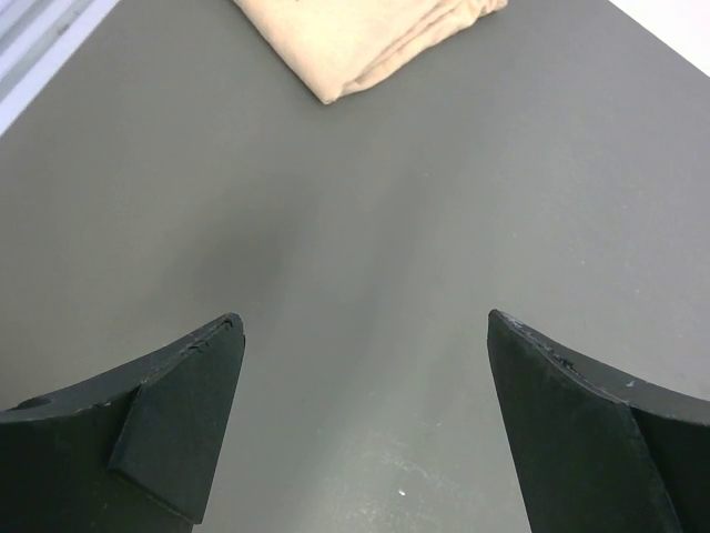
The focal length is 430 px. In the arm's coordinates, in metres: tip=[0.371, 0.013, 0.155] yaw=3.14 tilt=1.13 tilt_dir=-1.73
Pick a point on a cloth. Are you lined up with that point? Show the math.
Cloth: at (344, 44)
Spot straight below the gripper: (300, 345)
Error right in the picture ≈ 0.018 m
Error up in the picture ≈ 0.199 m
Picture right, in the arm's axes = (cos(yaw), sin(yaw)) = (cos(3.14), sin(3.14)) = (-1.000, 0.002)
Picture up, in the arm's axes = (-sin(yaw), cos(yaw)) = (-0.002, -1.000)
Move = error right × picture right + error up × picture up = 0.018 × (-1.000, 0.002) + 0.199 × (-0.002, -1.000) = (-0.018, -0.199) m
Goal = tip + move = (0.371, 0.013) + (-0.018, -0.199) = (0.353, -0.186) m
Length of the move = √((-0.018)² + (-0.199)²) = 0.200 m
Lined up (within 0.02 m)? 0.200 ≥ 0.02, so no
